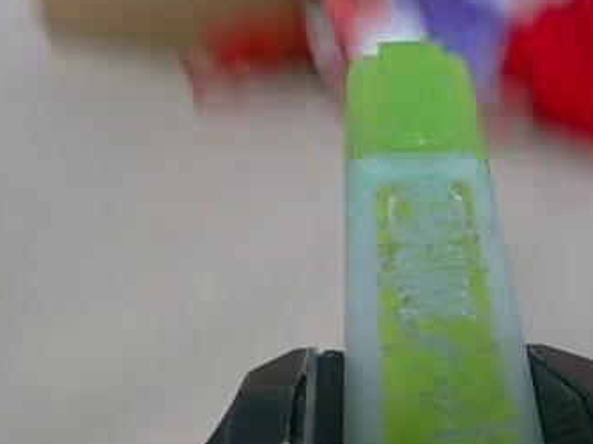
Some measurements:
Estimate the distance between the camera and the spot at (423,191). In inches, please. 4.1 inches
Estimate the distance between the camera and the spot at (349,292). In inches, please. 3.6 inches
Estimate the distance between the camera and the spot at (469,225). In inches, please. 3.9 inches
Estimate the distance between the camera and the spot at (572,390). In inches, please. 2.8 inches
